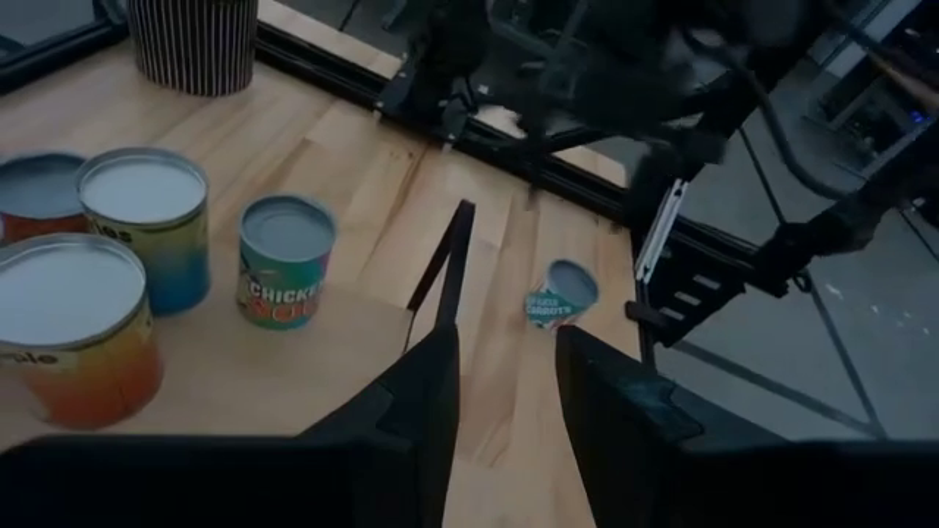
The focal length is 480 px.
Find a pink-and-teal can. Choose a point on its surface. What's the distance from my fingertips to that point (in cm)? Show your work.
Where the fingertips would meet: pixel (516, 351), depth ≈ 11.0 cm
Pink-and-teal can: pixel (285, 260), depth ≈ 30.2 cm
Ahead = object depth − fingertip depth = 30.2 − 11.0 = 19.2 cm
Right of the fingertips ≈ -13.0 cm
Down from the fingertips ≈ -2.4 cm
Total distance = √(ahead² + right² + down²) = √(19.2² + (-13.0)² + (-2.4)²) = 23.3 cm
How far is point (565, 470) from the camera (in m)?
0.429
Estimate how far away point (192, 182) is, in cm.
30.7
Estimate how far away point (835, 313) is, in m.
2.552
